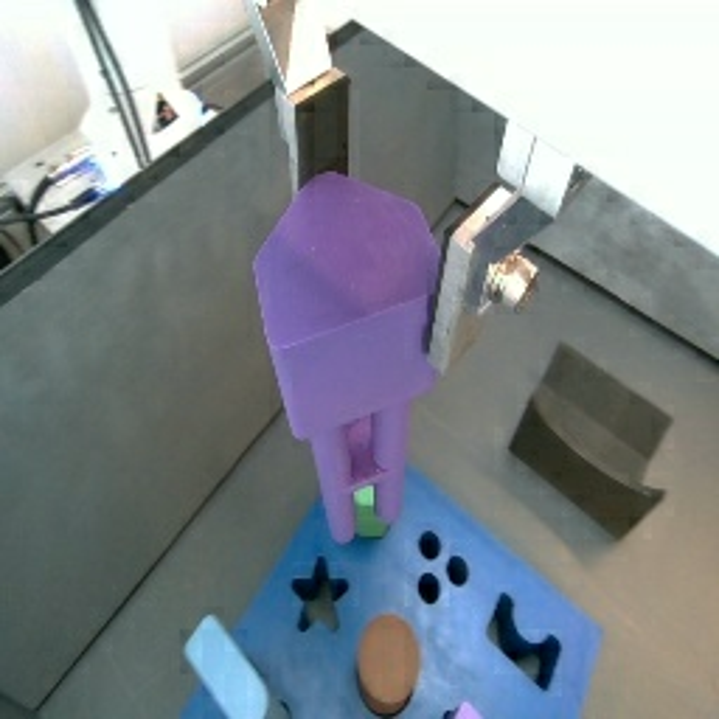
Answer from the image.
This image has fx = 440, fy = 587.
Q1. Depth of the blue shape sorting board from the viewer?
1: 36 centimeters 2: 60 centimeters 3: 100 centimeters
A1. 1: 36 centimeters

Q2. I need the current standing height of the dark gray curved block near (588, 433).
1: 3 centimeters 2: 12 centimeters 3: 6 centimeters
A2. 3: 6 centimeters

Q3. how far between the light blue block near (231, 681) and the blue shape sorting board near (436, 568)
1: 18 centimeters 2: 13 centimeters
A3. 1: 18 centimeters

